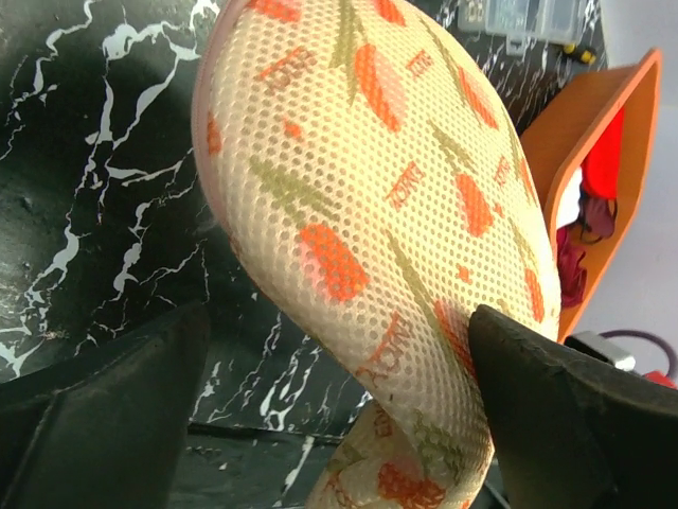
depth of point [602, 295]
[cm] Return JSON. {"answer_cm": 78.8}
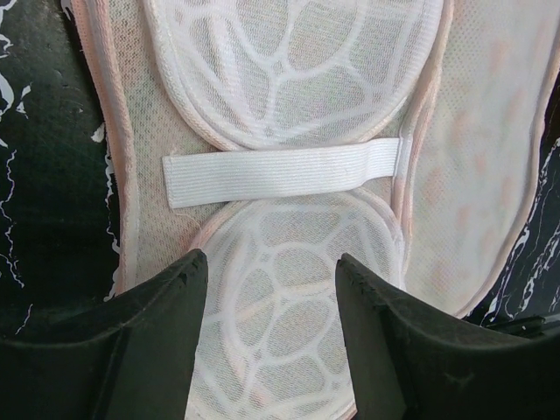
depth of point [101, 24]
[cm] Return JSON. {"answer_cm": 12.7}
